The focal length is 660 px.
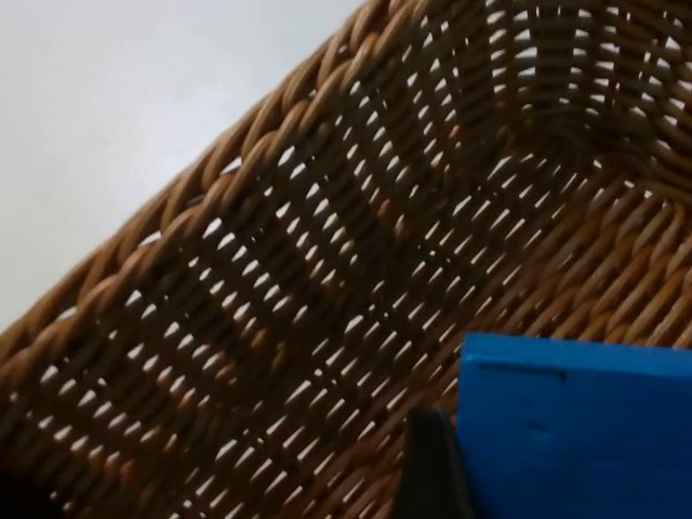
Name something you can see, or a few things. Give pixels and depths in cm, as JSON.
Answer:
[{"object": "blue cube", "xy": [579, 434], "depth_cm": 11.3}]

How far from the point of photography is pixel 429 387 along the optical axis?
0.266 m

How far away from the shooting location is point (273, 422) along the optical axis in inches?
9.94

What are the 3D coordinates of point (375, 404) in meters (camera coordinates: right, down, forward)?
(0.012, 0.051, 0.266)

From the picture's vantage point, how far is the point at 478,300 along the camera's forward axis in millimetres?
279

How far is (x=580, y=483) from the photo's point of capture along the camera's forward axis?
0.115 meters

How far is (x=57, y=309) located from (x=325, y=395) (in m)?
0.117

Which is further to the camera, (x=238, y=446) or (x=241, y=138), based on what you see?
(x=238, y=446)

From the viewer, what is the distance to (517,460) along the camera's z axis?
0.116 m

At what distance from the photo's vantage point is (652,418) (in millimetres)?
111

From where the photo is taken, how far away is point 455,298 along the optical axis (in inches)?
10.97

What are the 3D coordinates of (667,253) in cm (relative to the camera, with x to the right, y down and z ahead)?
(13.2, -1.0, 27.3)

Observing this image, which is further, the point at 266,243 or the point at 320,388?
the point at 320,388

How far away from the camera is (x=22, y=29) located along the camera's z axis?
1.468ft

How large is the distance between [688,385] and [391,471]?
6.39 inches

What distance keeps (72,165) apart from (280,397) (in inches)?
8.51

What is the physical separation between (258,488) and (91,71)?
297 millimetres

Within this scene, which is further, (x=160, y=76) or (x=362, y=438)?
(x=160, y=76)
